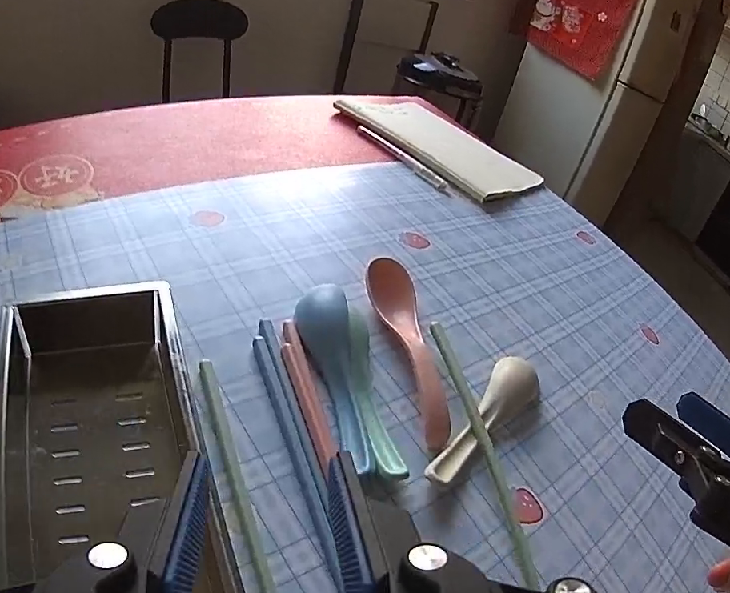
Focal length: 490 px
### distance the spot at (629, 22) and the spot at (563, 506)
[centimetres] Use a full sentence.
A straight line from the spot at (629, 22) to the spot at (563, 506) would be 179 centimetres long.

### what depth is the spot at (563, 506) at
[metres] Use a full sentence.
The estimated depth of the spot at (563, 506) from the camera is 0.27 metres.

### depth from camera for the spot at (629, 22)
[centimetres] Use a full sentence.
In camera coordinates, the spot at (629, 22) has a depth of 138 centimetres.

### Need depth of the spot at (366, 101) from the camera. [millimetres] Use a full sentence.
From the lens, the spot at (366, 101) is about 721 millimetres away.

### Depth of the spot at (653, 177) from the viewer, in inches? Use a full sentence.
The spot at (653, 177) lies at roughly 82 inches from the camera.

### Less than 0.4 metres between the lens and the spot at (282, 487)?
Yep.

